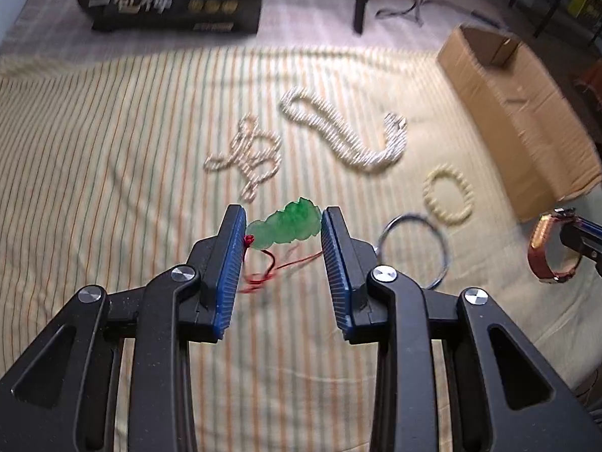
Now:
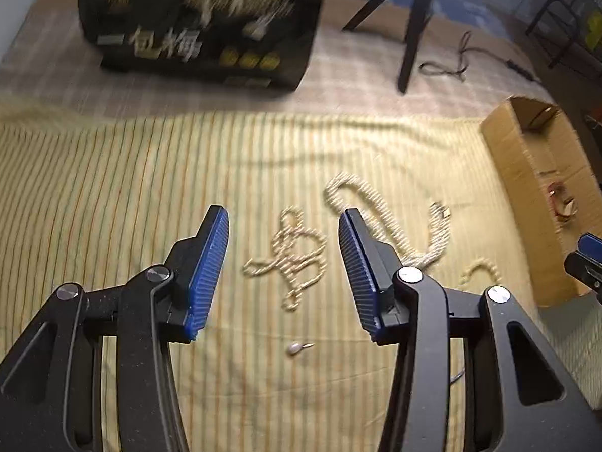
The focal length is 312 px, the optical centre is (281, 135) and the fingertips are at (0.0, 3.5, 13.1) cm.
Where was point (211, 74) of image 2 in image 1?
[183, 24]
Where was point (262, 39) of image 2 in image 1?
out of view
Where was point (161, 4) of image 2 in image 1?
out of view
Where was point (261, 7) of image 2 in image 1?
out of view
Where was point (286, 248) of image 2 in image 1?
[243, 147]
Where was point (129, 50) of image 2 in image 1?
[114, 9]
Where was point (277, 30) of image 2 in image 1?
out of view
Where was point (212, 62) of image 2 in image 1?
[183, 14]
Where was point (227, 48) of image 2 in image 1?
out of view
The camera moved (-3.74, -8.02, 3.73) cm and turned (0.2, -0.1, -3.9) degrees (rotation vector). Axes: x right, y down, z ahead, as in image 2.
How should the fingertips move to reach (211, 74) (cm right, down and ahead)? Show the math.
Same point in image 1: (183, 24)
Lens distortion: too large to triangulate
Depth ≈ 30.8 cm
Right of the camera ≈ -7.1 cm
Down from the camera ≈ -6.2 cm
Offset = (right, down, depth) − fingertips = (-7.1, -6.2, 30.8) − (0.0, 3.5, 13.1) = (-7.1, -9.7, 17.7) cm
Between the fingers? no
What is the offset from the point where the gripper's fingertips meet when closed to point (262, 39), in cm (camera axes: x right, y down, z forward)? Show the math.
Same point in image 1: out of view, so can't triangulate
Depth ≈ 27.9 cm
Right of the camera ≈ -1.7 cm
Down from the camera ≈ -8.9 cm
Offset = (right, down, depth) − fingertips = (-1.7, -8.9, 27.9) − (0.0, 3.5, 13.1) = (-1.7, -12.4, 14.8) cm
Between the fingers? no
